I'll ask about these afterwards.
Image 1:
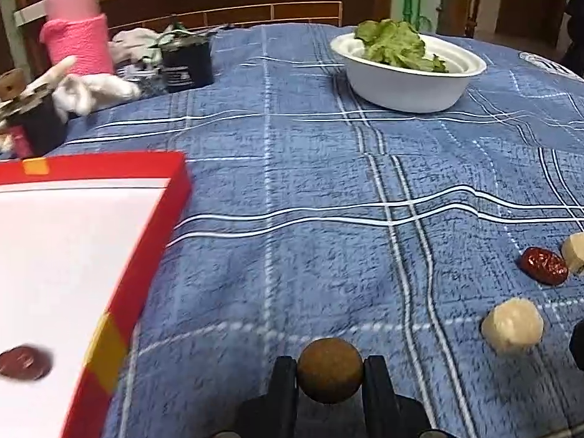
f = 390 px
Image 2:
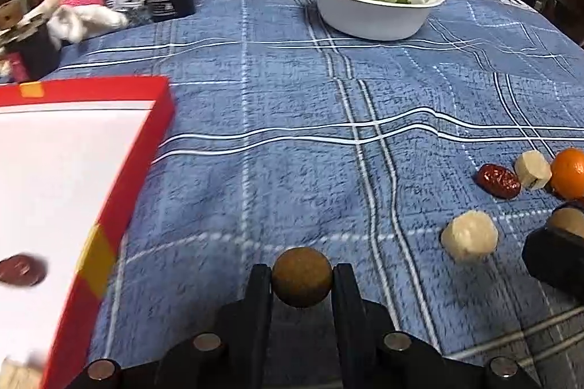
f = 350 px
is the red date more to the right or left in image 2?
right
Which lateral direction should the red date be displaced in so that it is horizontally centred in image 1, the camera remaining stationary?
left
